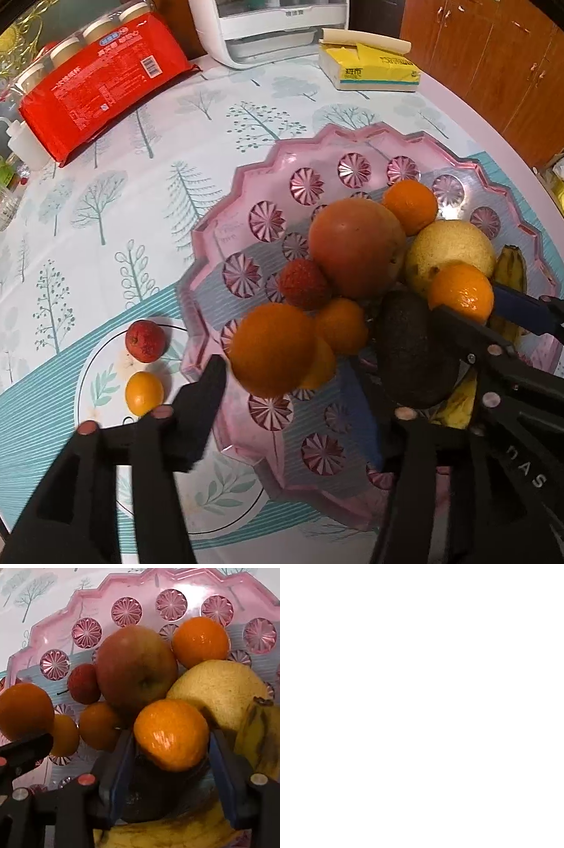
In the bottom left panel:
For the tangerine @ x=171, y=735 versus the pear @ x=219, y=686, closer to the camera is the tangerine.
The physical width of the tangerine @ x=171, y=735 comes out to 3.6 cm.
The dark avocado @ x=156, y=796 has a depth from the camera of 12.4 cm.
